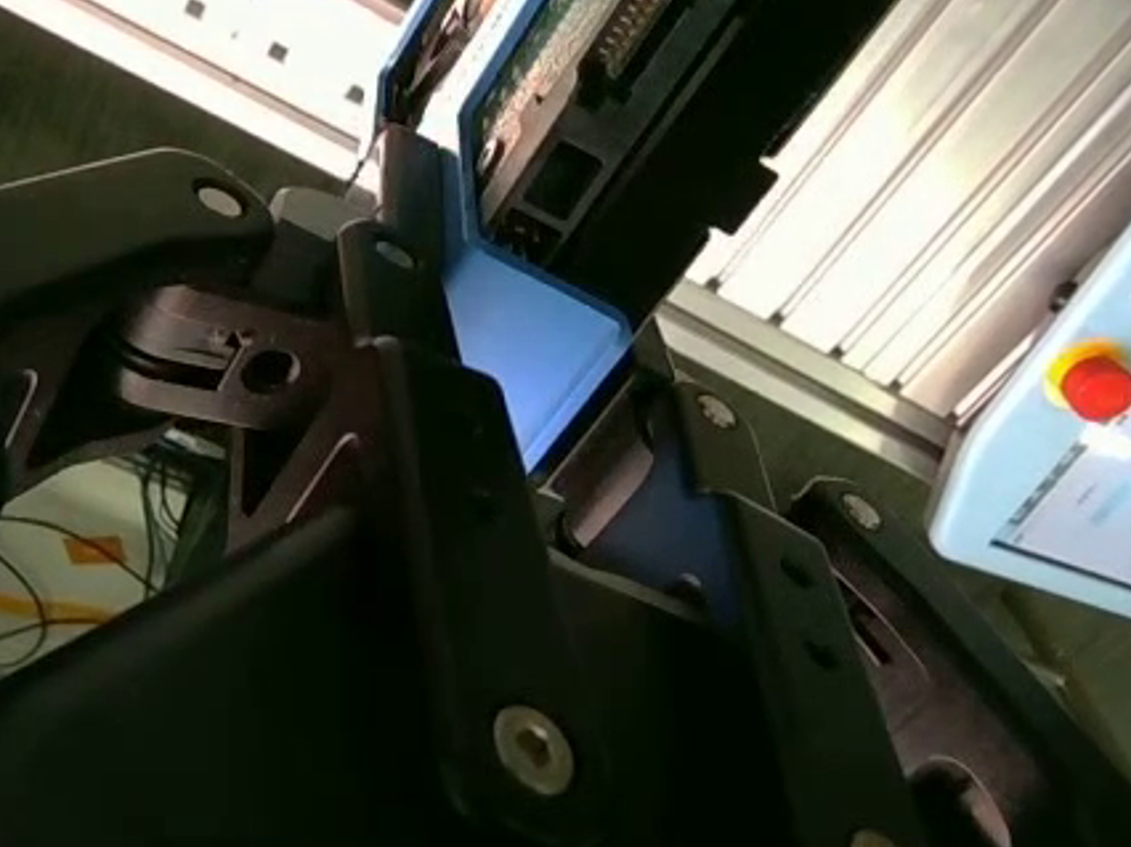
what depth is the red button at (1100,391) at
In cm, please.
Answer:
Approx. 47.2 centimetres
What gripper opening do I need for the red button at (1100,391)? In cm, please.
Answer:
Approx. 3.0 centimetres
